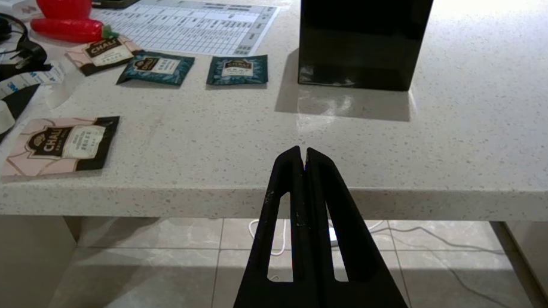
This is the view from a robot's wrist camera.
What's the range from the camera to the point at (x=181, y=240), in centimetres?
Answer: 141.2
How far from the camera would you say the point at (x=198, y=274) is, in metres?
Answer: 1.310
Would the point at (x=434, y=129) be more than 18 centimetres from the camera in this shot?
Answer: yes
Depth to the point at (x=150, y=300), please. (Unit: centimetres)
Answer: 123.1
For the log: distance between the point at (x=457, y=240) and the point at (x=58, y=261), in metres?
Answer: 1.411
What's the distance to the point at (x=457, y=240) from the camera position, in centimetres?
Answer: 140.8
